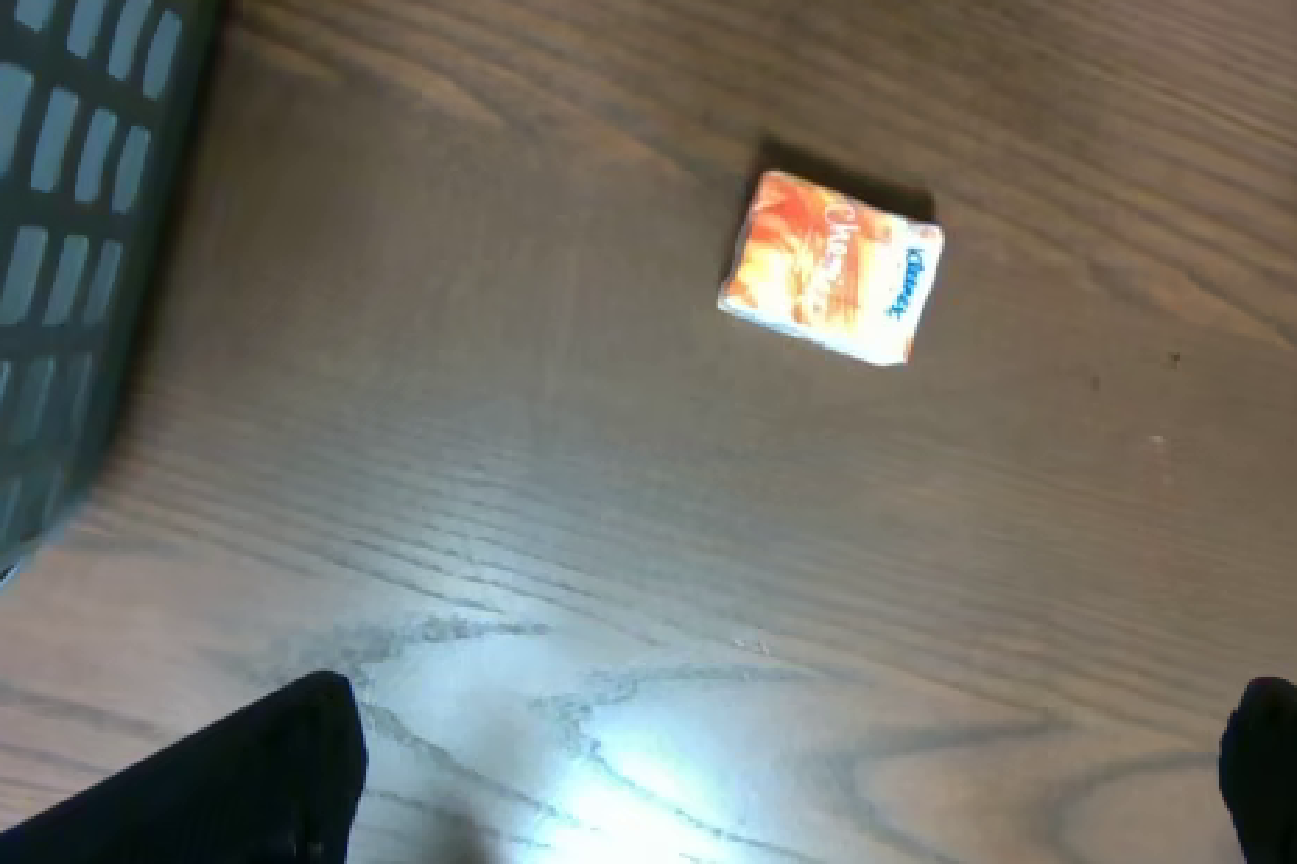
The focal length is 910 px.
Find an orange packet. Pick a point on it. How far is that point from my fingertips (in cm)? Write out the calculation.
Where the fingertips would meet: at (778, 728), depth ≈ 9.5 cm
Orange packet: at (831, 275), depth ≈ 33.4 cm
Ahead = object depth - fingertip depth = 33.4 - 9.5 = 23.9 cm
Right of the fingertips ≈ 1.7 cm
Down from the fingertips ≈ -8.2 cm
Distance = √(ahead² + right² + down²) = √(23.9² + 1.7² + (-8.2)²) = 25.3 cm
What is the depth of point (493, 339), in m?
0.35
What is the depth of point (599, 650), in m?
0.36
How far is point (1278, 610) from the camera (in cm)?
40.1
